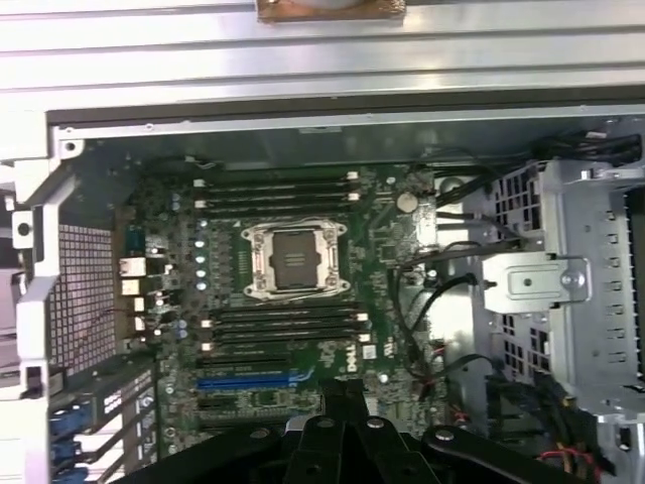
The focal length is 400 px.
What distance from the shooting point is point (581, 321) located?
1.033ft

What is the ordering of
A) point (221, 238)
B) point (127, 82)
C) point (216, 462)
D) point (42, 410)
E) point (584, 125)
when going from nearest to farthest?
point (216, 462)
point (42, 410)
point (584, 125)
point (221, 238)
point (127, 82)

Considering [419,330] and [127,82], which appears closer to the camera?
[419,330]

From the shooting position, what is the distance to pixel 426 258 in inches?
14.19

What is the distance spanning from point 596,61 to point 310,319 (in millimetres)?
408

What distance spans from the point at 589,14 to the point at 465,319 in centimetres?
35.3

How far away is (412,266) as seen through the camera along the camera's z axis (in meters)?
0.384

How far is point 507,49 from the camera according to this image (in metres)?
0.424

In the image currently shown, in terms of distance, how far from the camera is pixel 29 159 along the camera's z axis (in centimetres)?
24.6

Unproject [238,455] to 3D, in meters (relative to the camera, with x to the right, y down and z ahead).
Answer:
(-0.019, 0.048, 0.091)

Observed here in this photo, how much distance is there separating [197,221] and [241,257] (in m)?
0.057

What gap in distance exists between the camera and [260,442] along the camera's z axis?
9.6 centimetres

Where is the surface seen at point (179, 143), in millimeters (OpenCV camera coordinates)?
(-100, -73, 279)

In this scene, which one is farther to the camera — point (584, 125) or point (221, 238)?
point (221, 238)

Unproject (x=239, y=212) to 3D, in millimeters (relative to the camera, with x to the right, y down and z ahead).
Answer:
(-81, -34, 393)

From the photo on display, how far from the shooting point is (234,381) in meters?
0.382

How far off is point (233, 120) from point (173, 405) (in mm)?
288

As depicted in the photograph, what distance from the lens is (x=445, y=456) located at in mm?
94

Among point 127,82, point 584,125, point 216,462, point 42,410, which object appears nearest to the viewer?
point 216,462

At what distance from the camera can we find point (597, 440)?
30.3cm

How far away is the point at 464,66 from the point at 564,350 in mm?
301

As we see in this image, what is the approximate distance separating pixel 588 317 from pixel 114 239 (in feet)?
1.348

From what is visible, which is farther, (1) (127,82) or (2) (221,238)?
(1) (127,82)
